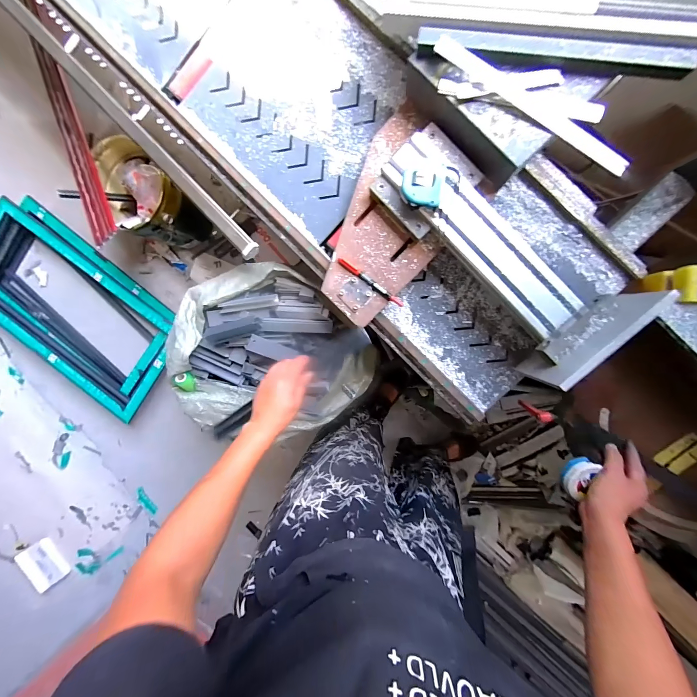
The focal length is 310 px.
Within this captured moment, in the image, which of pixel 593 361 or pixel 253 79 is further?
pixel 253 79

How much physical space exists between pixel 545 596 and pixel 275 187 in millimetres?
1653

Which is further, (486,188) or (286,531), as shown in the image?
(486,188)

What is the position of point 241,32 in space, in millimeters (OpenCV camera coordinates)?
(-205, -604, 590)

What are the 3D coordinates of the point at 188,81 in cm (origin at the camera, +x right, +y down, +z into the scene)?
(-31.3, -52.2, 60.3)

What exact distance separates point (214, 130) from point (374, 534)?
76.9 cm

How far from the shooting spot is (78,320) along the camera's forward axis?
57.33 inches

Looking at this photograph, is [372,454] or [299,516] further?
[372,454]

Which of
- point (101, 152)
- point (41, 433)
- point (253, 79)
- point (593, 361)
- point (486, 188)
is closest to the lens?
point (593, 361)

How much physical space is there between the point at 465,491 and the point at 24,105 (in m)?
2.638

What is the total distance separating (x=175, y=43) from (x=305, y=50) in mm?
263

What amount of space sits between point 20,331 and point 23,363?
0.293 metres

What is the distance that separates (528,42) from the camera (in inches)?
16.32

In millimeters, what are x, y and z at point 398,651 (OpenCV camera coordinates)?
(33, 196, 200)

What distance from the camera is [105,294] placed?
4.411 feet

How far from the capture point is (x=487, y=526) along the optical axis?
1.299 meters

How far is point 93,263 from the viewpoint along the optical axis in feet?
4.336

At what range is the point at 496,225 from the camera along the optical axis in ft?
1.616

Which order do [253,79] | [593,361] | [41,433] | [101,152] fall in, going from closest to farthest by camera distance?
[593,361] → [253,79] → [101,152] → [41,433]

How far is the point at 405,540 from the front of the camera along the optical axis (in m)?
0.456

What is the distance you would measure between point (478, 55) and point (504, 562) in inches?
63.27

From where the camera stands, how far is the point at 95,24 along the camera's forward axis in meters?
0.612

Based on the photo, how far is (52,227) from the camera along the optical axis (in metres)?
1.343
